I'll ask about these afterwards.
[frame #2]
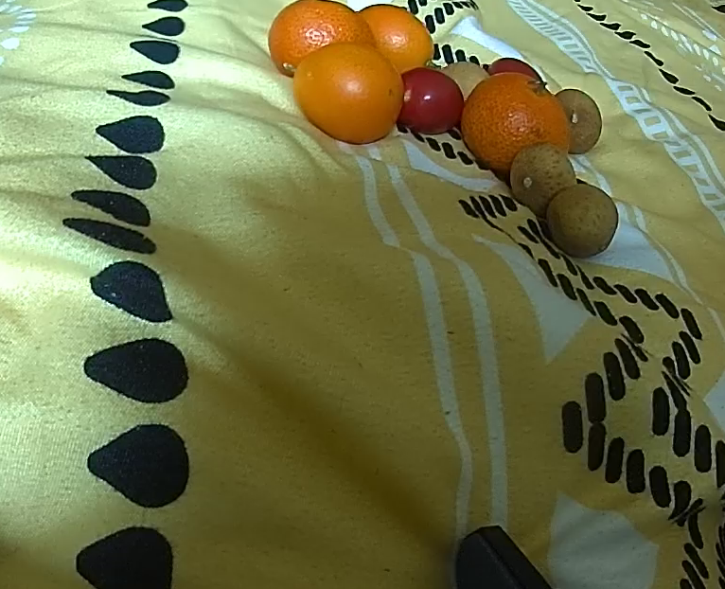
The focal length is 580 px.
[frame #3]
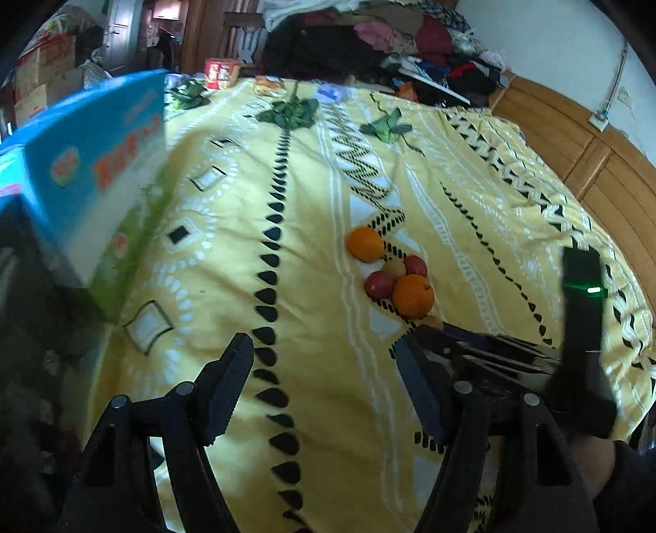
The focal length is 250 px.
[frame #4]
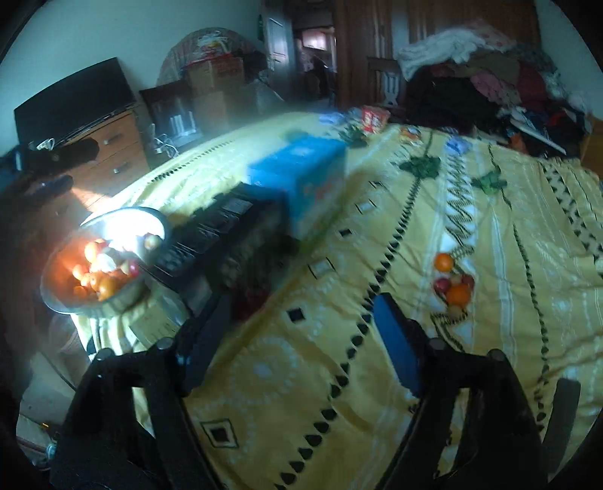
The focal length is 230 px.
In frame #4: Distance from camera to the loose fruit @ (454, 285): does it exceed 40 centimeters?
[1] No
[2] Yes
1
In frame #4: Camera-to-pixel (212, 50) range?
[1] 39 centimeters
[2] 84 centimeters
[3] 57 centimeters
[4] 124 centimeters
4
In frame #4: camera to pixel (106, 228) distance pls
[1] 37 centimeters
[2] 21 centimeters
1
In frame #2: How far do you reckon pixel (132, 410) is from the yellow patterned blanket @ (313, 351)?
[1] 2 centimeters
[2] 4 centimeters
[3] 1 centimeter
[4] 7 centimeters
2
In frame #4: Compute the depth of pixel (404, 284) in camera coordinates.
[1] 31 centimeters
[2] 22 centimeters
1
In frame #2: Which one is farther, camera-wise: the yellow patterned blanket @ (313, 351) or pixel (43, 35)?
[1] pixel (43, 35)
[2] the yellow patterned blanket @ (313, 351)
1
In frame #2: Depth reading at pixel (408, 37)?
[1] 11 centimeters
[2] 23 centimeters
2
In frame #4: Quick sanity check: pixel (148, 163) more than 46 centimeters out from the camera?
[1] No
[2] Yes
2
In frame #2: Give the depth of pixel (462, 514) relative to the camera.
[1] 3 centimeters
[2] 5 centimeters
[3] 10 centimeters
3
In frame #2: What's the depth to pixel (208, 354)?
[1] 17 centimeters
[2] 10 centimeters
2
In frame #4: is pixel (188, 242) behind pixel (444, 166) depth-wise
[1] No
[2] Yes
1
